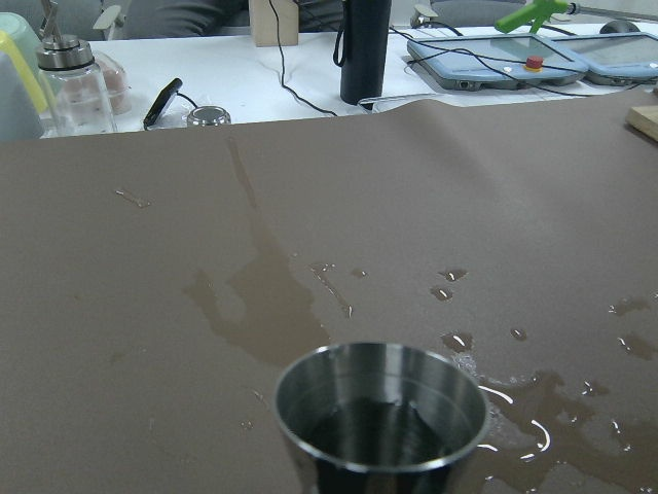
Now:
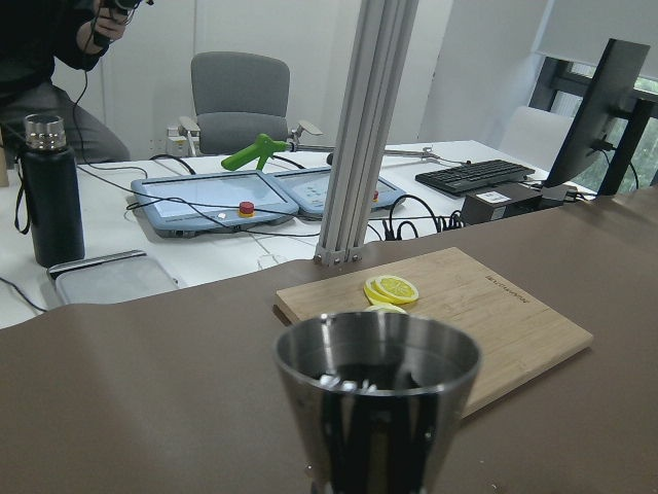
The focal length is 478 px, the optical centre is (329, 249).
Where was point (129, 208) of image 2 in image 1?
[408, 63]
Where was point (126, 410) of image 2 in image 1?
[513, 181]
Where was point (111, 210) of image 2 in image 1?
[390, 66]
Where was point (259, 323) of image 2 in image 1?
[616, 136]
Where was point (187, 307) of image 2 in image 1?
[533, 116]
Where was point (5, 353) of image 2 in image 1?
[383, 130]
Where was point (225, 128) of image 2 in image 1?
[460, 16]
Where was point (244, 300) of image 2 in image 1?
[590, 116]
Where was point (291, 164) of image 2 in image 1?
[562, 33]
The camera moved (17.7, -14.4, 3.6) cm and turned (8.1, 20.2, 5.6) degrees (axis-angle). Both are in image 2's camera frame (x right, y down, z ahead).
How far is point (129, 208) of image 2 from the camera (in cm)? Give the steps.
Match in image 1: (408, 63)
Lens distortion: small
Without the rotation = (408, 63) rotated by (-8.1, -20.2, -5.6) degrees = (223, 138)
Disparity in x = 223 - 129 = 94 px
Pixels from centre = 223 - 329 = -106 px
Depth = (focal length * move right - pixels from centre * move ahead) / disparity = (478 * 17.7 - (-106) * 3.6) / 94 = (8460.6 - (-381.6)) / 94 = 8842.2 / 94 = 94.1 cm
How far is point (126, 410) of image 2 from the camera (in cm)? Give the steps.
Match in image 1: (513, 181)
Lens distortion: small
Without the rotation = (513, 181) rotated by (-8.1, -20.2, -5.6) degrees = (332, 243)
Disparity in x = 332 - 126 = 206 px
Pixels from centre = 332 - 329 = 3 px
Depth = (focal length * move right - pixels from centre * move ahead) / disparity = (478 * 17.7 - 3 * 3.6) / 206 = (8460.6 - 10.8) / 206 = 8449.8 / 206 = 41.0 cm
